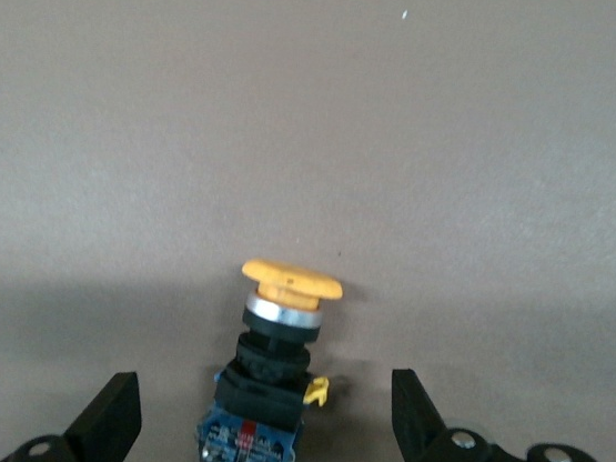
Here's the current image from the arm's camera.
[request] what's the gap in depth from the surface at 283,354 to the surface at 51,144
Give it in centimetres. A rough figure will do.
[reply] 4 centimetres.
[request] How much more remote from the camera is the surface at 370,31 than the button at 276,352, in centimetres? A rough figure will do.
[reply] 3 centimetres.
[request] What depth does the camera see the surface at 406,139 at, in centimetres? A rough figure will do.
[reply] 18 centimetres.
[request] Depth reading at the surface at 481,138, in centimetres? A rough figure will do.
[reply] 18 centimetres.
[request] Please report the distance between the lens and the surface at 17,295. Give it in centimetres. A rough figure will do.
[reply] 19 centimetres.
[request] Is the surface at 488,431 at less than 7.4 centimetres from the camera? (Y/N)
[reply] N.
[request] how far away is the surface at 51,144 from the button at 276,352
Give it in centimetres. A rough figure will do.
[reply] 15 centimetres.
